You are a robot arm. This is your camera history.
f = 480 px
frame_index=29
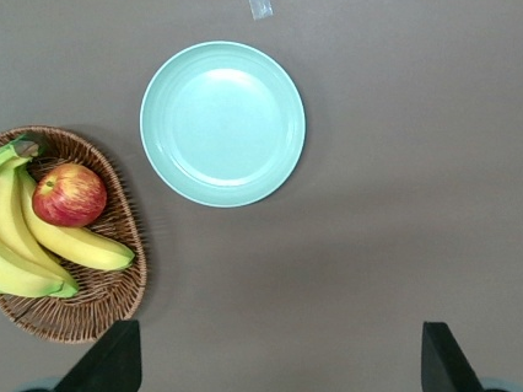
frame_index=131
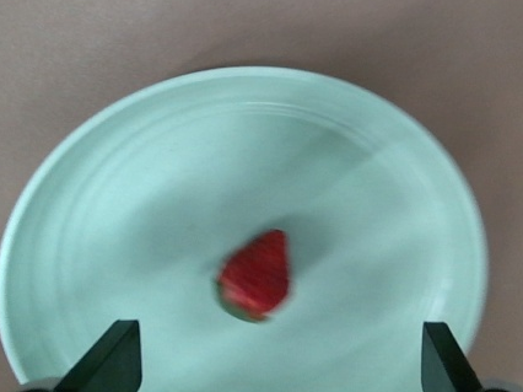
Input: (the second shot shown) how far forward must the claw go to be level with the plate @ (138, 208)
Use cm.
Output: About 3.5 centimeters.
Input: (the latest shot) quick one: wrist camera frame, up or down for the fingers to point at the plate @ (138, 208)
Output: The gripper should go up.
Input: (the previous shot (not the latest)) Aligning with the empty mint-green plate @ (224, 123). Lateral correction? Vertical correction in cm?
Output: Go 10.0 centimeters to the left and 5.9 centimeters up.
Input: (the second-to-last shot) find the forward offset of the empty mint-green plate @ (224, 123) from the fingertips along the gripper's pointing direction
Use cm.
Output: That'd be 42.6 centimeters.
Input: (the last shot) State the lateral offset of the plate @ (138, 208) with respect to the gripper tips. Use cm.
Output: It comes to 6.2 centimeters to the left.
